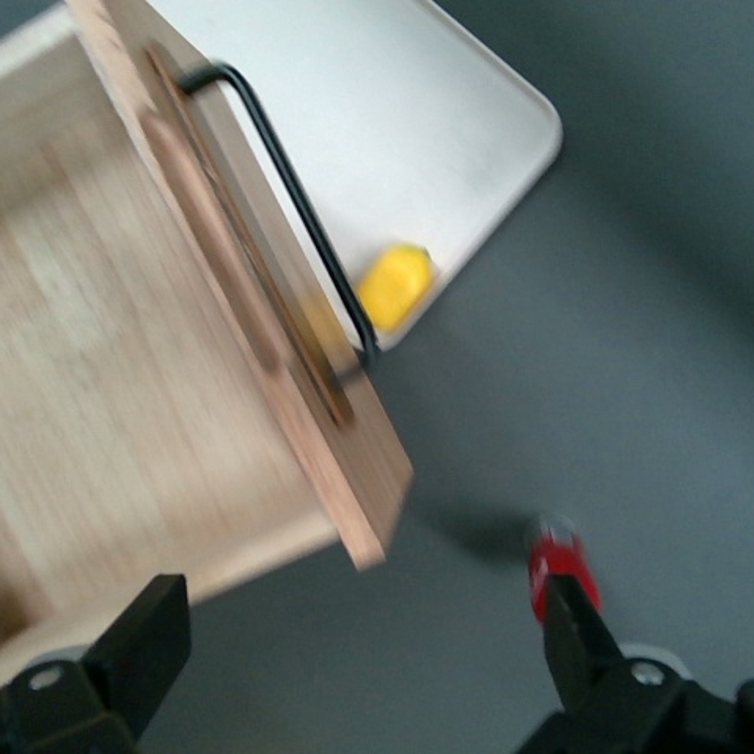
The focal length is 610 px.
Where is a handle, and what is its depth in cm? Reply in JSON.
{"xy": [219, 71], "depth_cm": 26.0}
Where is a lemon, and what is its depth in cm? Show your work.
Location: (396, 283)
Opposite edges: (373, 265), (418, 303)
Span in the image = √((418 - 373)² + (303 - 265)²) = 59 px
Actual span ≈ 5.0 cm
Depth = focal length × actual span / span in the image = 610 × 5.0 / 59 = 51.7 cm
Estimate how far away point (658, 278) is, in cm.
52.5
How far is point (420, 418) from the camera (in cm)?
57.3
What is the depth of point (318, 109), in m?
0.536
